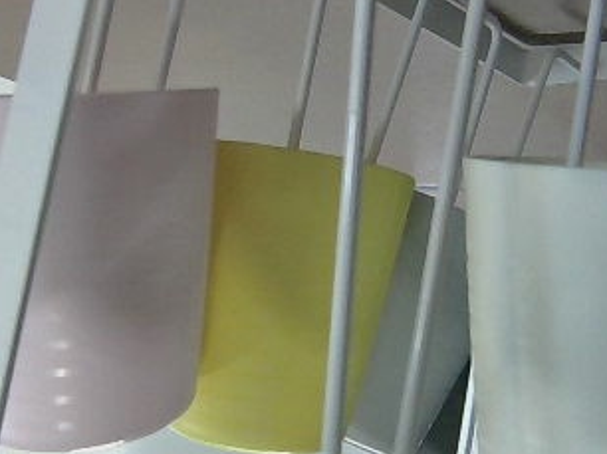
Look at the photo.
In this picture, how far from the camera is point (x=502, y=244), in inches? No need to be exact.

about 7 in

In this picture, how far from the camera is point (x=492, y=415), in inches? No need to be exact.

about 8 in

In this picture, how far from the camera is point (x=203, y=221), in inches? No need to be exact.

about 9 in

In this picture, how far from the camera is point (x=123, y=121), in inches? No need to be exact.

about 8 in

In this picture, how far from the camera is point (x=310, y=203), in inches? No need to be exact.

about 10 in

